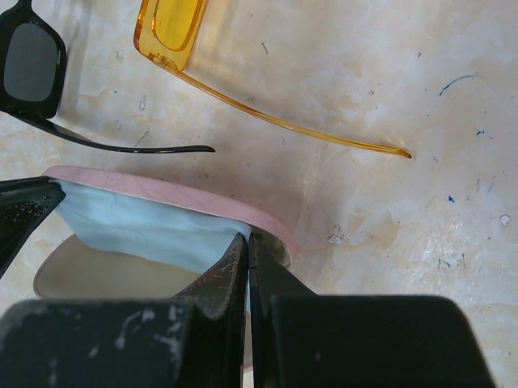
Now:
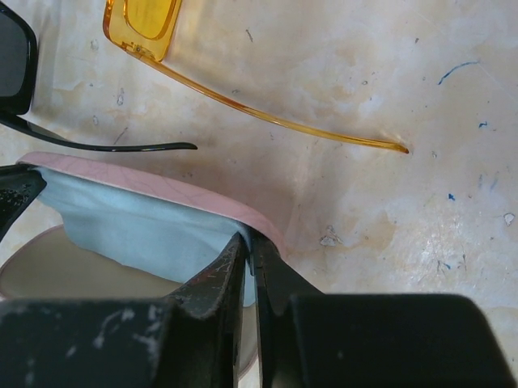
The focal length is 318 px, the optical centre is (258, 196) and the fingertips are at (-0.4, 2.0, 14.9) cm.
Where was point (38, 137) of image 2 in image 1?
[64, 137]
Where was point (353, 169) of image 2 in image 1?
[359, 172]
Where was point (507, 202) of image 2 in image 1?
[503, 204]
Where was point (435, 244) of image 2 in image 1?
[436, 243]
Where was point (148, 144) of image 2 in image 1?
[168, 146]
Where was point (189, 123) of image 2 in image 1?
[207, 128]
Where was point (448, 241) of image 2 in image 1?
[448, 240]
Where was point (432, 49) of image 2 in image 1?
[434, 63]
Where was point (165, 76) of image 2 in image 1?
[185, 84]
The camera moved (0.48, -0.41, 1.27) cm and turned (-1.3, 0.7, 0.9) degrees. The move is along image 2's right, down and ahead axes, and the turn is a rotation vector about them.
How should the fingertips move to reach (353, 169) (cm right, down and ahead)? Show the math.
Same point in image 1: (359, 172)
Lens distortion: small
Without the rotation = (359, 172) rotated by (1.3, -0.7, -0.9) degrees = (354, 163)
Shift in y = 163 - 169 = -6 px, too small to triangulate
Depth: about 16.3 cm
Right of the camera = (x - centre x) * depth / focal length = (353 - 258) * 16.3 / 318 = 4.9 cm
Down from the camera = (y - centre y) * depth / focal length = (169 - 196) * 16.3 / 318 = -1.4 cm
From the fingertips = (right, down, depth) - fingertips = (4.9, -1.4, 16.3) - (-0.4, 2.0, 14.9) = (5.3, -3.4, 1.4) cm
Is that point where the fingertips would close? no
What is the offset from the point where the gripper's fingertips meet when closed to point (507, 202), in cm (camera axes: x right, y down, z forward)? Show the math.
Same point in image 1: (503, 204)
Lens distortion: small
Without the rotation = (503, 204) rotated by (1.3, -0.7, -0.9) degrees = (497, 193)
Shift in x = 497 - 507 = -10 px
Pixels from centre = 497 - 258 = 239 px
Depth = (focal length * move right - pixels from centre * move ahead) / shift = (318 * 0.48 - 239 * 1.27) / (-10) = (152.64 - 303.53) / (-10) = -150.89 / (-10) = 15.1 cm
Right of the camera: about 12.0 cm
Down from the camera: about 0.3 cm
From the fingertips = (right, down, depth) - fingertips = (12.0, 0.3, 15.1) - (-0.4, 2.0, 14.9) = (12.4, -1.7, 0.2) cm
Is that point where the fingertips would close? no
